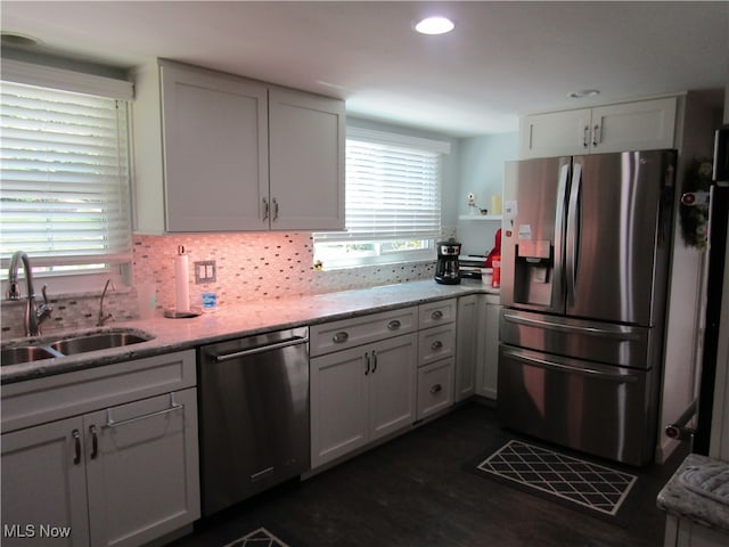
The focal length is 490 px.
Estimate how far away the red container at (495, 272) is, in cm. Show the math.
Edge pixels: (496, 255), (495, 288)
True size: about 25.9 cm
Size in the image = sqrt((496 - 495)^2 + (288 - 255)^2) = 33 px
Depth = focal length * true size / size in the image = 490 * 25.9 / 33 = 384.6 cm
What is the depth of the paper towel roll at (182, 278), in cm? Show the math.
Edge pixels: (181, 245), (183, 312)
True size: about 35.6 cm
Size in the image = sqrt((183 - 181)^2 + (312 - 245)^2) = 67 px
Depth = focal length * true size / size in the image = 490 * 35.6 / 67 = 260.4 cm
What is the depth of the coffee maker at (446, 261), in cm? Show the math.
Edge pixels: (449, 238), (449, 285)
True size: about 38.3 cm
Size in the image = 285 - 238 = 47 px
Depth = focal length * true size / size in the image = 490 * 38.3 / 47 = 399.3 cm
